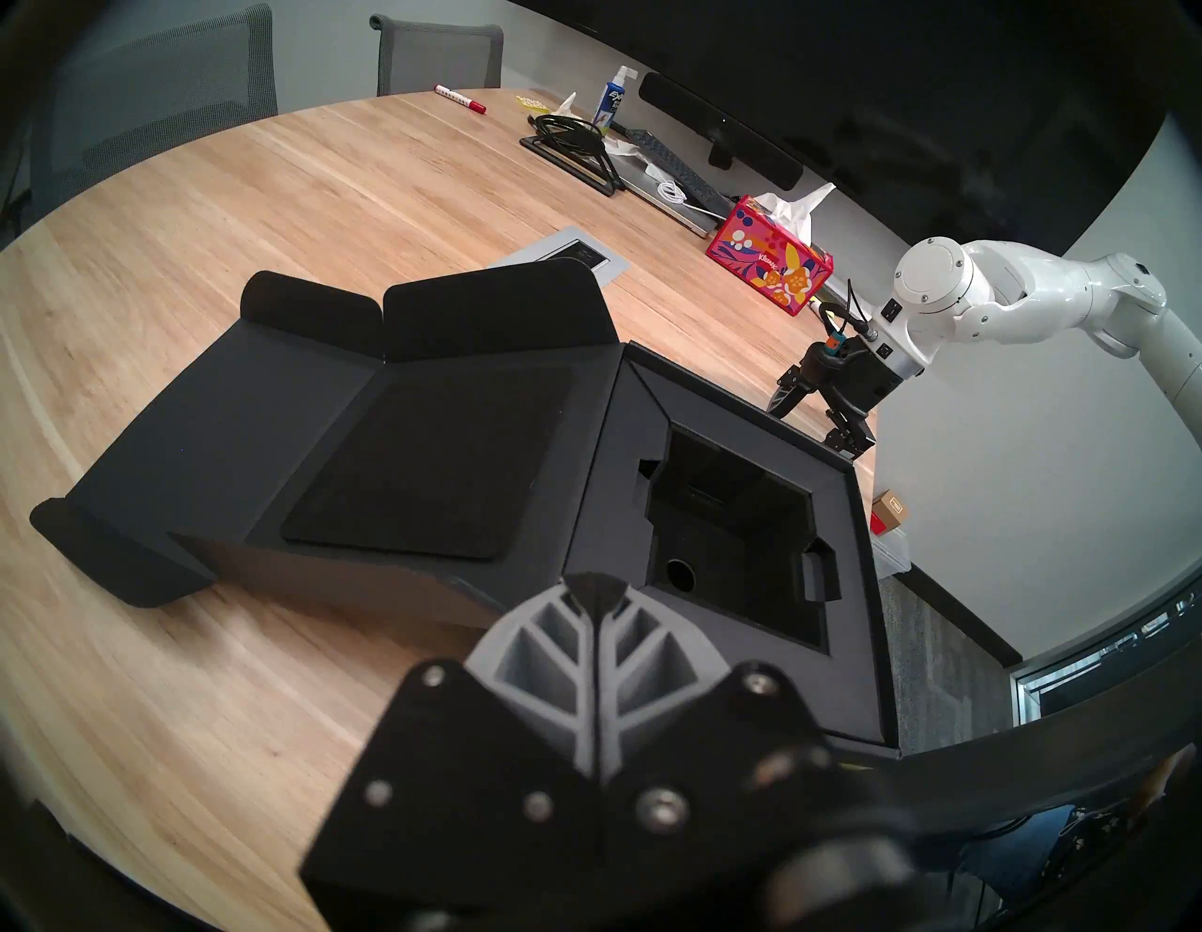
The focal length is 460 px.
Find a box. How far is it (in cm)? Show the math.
Pixel: (786, 270)
Edge pixels: (724, 222), (816, 291)
Size in pixels = sqrt((816 - 724)^2 + (291 - 222)^2) = 115 px
Actual size ≈ 22.5 cm
Distance = focal length * actual size / size in pixels = 460 * 22.5 / 115 = 90.0 cm
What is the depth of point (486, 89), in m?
1.029
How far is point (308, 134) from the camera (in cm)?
60.0
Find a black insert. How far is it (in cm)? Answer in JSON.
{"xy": [736, 548], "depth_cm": 37.0}
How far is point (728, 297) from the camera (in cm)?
82.6
